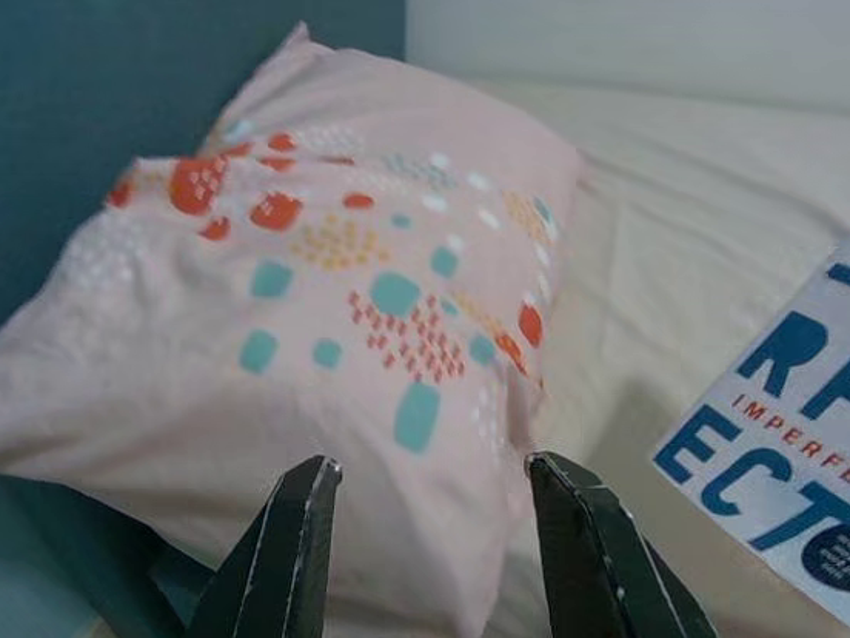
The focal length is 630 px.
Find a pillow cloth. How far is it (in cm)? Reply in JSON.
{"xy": [328, 284], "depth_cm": 35.2}
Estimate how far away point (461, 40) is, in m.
0.920
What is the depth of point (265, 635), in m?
0.070
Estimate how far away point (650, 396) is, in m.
0.458
